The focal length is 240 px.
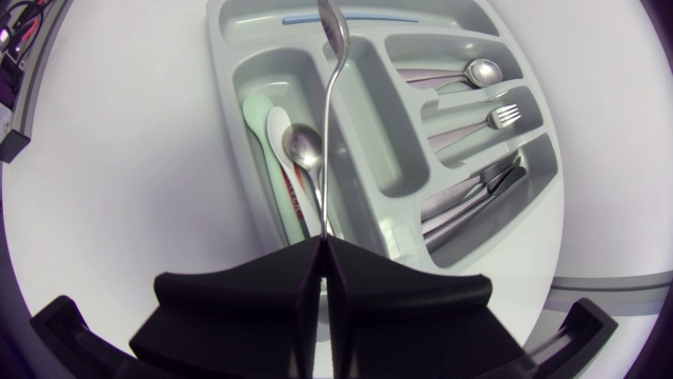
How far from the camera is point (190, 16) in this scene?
175 millimetres

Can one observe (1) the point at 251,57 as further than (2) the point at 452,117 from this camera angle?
No

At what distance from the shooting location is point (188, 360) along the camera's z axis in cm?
2.6

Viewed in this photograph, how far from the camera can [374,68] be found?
16.8 cm

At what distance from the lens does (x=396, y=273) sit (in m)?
0.057

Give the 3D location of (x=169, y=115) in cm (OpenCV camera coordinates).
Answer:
(-12.6, -5.0, 15.8)

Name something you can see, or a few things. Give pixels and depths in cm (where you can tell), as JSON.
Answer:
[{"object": "spoon", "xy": [326, 127]}, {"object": "drawer organizer", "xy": [368, 126], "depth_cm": 18.5}]

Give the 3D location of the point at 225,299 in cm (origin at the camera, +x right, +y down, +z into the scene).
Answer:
(-1.9, 2.2, 3.7)

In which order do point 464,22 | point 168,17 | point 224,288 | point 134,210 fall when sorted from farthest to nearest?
point 464,22 > point 168,17 > point 134,210 > point 224,288

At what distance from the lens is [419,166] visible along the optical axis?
159 millimetres

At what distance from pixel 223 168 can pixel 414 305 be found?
15.8cm

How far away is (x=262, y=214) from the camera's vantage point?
133 millimetres

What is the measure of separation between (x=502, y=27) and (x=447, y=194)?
1.550 feet

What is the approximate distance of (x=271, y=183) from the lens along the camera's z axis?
16.6 centimetres

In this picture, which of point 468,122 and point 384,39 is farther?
point 468,122

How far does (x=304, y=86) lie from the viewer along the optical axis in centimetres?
17.5

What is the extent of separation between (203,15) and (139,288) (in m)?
0.258

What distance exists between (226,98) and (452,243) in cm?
20.6
